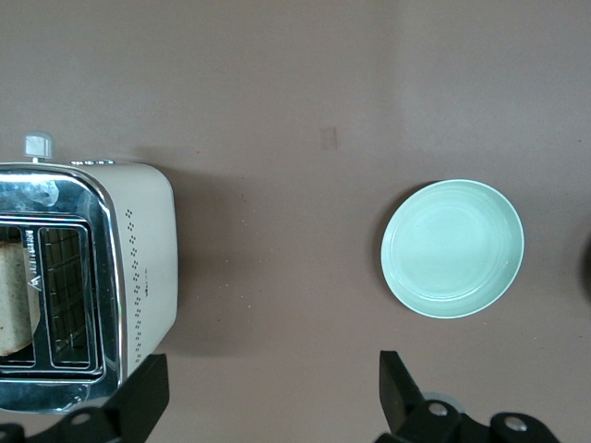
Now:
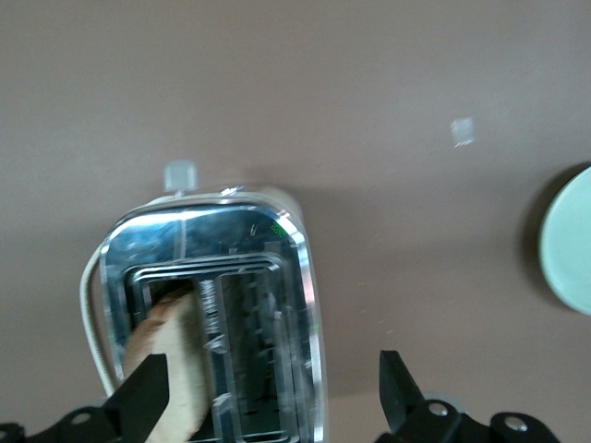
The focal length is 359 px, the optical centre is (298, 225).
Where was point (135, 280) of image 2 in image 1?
out of view
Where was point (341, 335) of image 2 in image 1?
[206, 303]
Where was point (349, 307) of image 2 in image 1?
[215, 280]
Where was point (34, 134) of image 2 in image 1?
out of view
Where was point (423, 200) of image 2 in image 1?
[287, 195]
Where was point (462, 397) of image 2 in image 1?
[309, 372]
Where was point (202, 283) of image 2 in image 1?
[27, 232]
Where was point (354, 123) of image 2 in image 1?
[231, 119]
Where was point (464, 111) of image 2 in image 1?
[330, 121]
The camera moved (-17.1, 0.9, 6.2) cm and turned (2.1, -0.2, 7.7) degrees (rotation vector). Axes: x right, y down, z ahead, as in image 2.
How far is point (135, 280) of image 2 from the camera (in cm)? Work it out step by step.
Same point in image 1: out of view, so can't triangulate
Estimated depth ≈ 25.7 cm
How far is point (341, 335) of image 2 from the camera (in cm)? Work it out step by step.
Same point in image 1: (206, 303)
Lens distortion: small
With the camera's turn undone = (206, 303) rotated by (-2.1, 0.2, -7.7) degrees = (219, 328)
Disparity in x = 219 - 341 = -122 px
Pixels from centre = 219 - 298 = -79 px
Depth = (focal length × move right - pixels from centre × move ahead) / disparity = (359 × (-17.1) - (-79) × 6.2) / (-122) = (-6138.9 - (-489.8)) / (-122) = -5649.1 / (-122) = 46.3 cm
